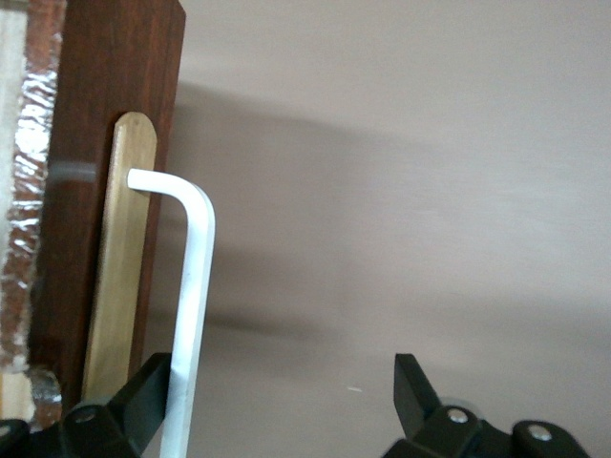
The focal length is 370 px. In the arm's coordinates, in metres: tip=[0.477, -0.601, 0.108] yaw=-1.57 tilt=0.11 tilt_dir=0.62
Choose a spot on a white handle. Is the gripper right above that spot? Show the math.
White handle: at (194, 199)
Where the gripper would land: (305, 315)
Offset right in the image ~ -0.027 m
Offset up in the image ~ 0.075 m
Image right, in the arm's axes = (cos(yaw), sin(yaw)) = (cos(-1.57), sin(-1.57)) = (0.001, -1.000)
Image up, in the arm's axes = (-sin(yaw), cos(yaw)) = (1.000, 0.001)
Move = offset right * image right + offset up * image up = -0.027 * (0.001, -1.000) + 0.075 * (1.000, 0.001) = (0.075, 0.027) m
Target = tip + move = (0.477, -0.601) + (0.075, 0.027) = (0.552, -0.574) m
Distance to move = sqrt(0.075**2 + 0.027**2) = 0.080 m
Lined up (within 0.02 m)? 0.080 >= 0.02, so no
